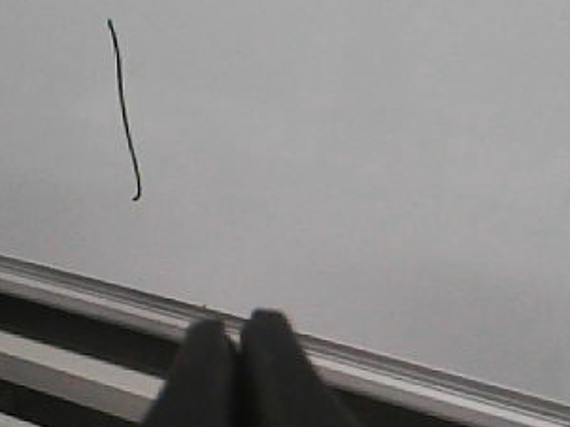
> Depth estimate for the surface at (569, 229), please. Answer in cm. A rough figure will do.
~32 cm
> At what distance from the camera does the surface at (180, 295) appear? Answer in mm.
~408 mm
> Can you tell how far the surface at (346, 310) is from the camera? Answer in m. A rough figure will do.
~0.37 m
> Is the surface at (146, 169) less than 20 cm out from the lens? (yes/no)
no
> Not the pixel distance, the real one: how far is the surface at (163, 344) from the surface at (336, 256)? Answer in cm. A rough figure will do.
~11 cm
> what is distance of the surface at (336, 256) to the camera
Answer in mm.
~364 mm
